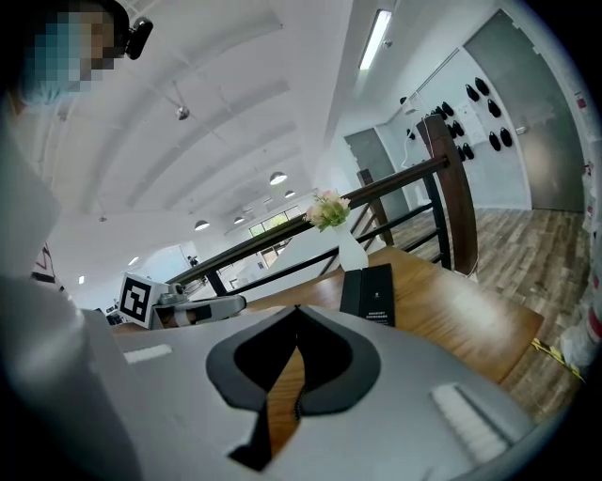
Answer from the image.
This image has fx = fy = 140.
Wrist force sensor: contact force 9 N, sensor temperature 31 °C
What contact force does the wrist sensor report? The wrist sensor reports a contact force of 9 N.
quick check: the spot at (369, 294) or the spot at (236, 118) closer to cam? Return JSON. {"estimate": "spot at (369, 294)"}
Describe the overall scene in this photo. A wrist or hand-held gripper camera looks over a wooden table beside a railing, with a vase of flowers and a dark box on it. Beyond is a bright indoor space with a white ceiling, hanging lamps and a wood-look floor. A person wearing a face mask, with their face pixelated, is at the upper left.
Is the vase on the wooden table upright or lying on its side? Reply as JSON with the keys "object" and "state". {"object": "vase", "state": "upright"}
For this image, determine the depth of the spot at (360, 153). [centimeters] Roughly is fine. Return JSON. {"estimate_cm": 305}
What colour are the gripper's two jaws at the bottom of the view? The gripper's jaws are black.
